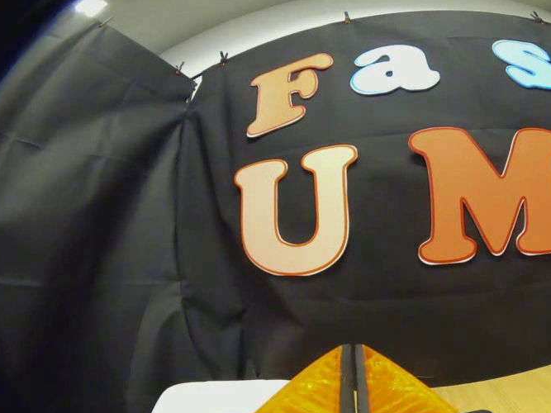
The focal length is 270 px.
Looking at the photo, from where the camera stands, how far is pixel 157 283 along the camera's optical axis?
2.284 ft

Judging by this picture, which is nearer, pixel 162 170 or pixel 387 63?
pixel 387 63

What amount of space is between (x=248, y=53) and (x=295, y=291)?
1065 mm

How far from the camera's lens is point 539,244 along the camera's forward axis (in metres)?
0.302

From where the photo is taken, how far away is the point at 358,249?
0.477m

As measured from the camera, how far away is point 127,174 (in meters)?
0.735

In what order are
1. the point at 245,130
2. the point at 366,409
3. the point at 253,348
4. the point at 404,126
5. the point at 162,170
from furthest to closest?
1. the point at 162,170
2. the point at 245,130
3. the point at 253,348
4. the point at 404,126
5. the point at 366,409

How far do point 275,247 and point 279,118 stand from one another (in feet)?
1.279

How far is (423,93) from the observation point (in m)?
0.482

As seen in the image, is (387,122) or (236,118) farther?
(236,118)

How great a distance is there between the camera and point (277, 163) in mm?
624

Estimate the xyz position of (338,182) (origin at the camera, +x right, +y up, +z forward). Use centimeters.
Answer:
(12.3, 5.4, 51.3)

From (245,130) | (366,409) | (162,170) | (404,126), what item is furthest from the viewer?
(162,170)

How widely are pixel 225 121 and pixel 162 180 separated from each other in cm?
31.0

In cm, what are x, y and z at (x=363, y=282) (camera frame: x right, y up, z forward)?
(16.6, -16.6, 46.7)

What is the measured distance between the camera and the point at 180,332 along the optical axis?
2.125 ft

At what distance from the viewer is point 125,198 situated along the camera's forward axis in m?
0.715

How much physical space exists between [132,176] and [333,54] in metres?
0.747

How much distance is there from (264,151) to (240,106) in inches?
11.23

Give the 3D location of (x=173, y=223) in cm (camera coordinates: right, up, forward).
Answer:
(-33.3, -5.3, 81.5)

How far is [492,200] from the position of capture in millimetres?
353

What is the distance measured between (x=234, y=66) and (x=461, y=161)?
999 millimetres
